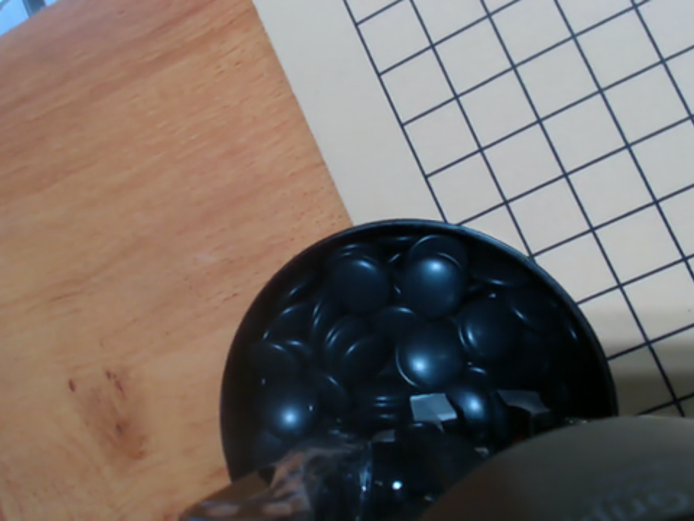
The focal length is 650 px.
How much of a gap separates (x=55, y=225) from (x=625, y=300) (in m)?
0.242

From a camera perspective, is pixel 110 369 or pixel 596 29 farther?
pixel 110 369

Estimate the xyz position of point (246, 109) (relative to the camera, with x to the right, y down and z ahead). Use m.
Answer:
(-0.042, -0.063, 0.277)

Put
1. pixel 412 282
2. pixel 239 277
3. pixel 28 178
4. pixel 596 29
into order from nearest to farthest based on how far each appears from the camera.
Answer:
pixel 412 282 < pixel 596 29 < pixel 239 277 < pixel 28 178

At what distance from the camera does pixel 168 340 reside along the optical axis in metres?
0.284

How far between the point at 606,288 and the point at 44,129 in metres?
0.250

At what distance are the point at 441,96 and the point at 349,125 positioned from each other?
3.8 centimetres

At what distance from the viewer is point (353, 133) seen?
265mm

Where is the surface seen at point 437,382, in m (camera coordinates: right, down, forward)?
(0.030, 0.040, 0.215)

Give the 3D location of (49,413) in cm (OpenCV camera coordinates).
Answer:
(-13.4, 6.9, 29.8)

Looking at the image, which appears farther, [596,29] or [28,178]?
[28,178]

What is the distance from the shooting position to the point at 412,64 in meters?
0.259

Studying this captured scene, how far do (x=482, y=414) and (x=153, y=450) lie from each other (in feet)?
0.501

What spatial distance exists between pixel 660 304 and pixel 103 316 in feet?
0.749

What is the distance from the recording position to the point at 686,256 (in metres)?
0.234

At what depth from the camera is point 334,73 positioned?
0.267m

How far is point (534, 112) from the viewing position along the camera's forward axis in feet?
0.812

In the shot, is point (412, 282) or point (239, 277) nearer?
point (412, 282)

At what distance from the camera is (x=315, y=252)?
8.82 inches

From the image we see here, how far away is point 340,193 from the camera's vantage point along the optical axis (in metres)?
0.266

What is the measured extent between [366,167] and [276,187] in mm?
39

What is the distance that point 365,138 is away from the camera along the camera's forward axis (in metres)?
0.263

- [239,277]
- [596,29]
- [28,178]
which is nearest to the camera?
[596,29]
